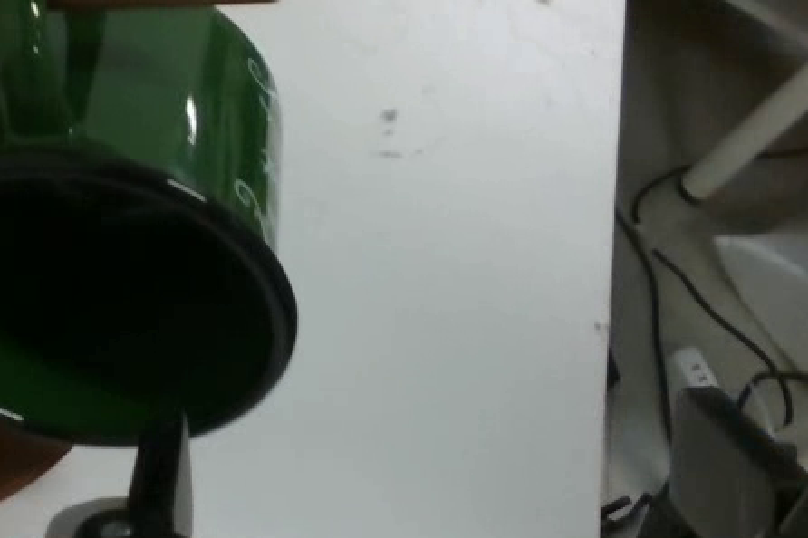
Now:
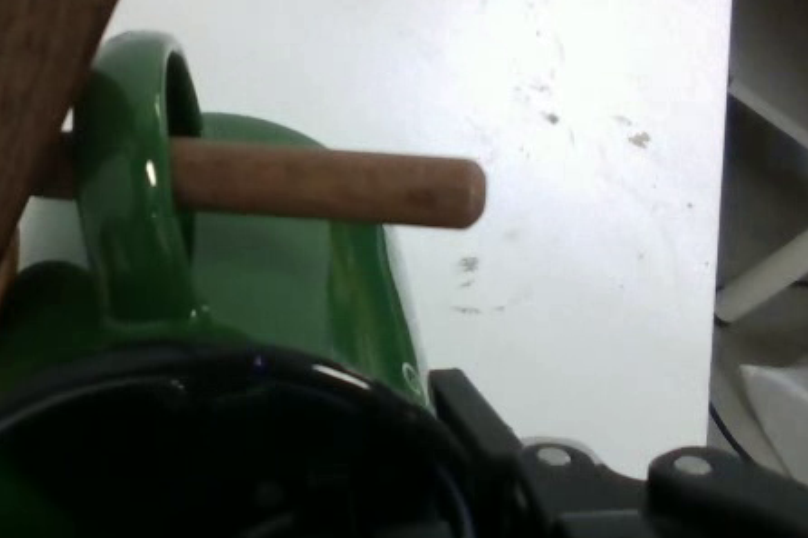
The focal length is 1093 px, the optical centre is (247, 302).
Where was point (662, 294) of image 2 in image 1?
[567, 131]
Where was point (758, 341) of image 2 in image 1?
[733, 216]
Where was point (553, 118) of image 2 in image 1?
out of view
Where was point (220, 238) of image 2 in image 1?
[110, 35]
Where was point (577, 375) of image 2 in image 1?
[488, 202]
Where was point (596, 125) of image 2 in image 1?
out of view
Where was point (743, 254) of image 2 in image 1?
[715, 135]
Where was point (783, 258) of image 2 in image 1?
[748, 131]
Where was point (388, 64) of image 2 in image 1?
out of view
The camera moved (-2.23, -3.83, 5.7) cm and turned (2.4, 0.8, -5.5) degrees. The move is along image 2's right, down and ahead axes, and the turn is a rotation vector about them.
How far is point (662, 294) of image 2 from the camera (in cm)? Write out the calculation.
Same point in image 1: (567, 131)
Lens distortion: small
Without the rotation = (567, 131) rotated by (-2.4, -0.8, 5.5) degrees = (562, 209)
Shift in x = 562 - 662 = -100 px
Pixels from centre = 562 - 247 = 315 px
Depth = (focal length · move right - pixels from centre · move ahead) / shift = (1093 · (-2.23) - 315 · 5.7) / (-100) = (-2437.39 - 1795.5) / (-100) = -4232.89 / (-100) = 42.3 cm
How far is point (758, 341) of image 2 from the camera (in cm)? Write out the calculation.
Same point in image 1: (733, 216)
Lens distortion: small
Without the rotation = (733, 216) rotated by (-2.4, -0.8, 5.5) degrees = (718, 308)
Shift in x = 718 - 758 = -40 px
Pixels from centre = 718 - 247 = 471 px
Depth = (focal length · move right - pixels from centre · move ahead) / shift = (1093 · (-2.23) - 471 · 5.7) / (-40) = (-2437.39 - 2684.7) / (-40) = -5122.09 / (-40) = 128.1 cm
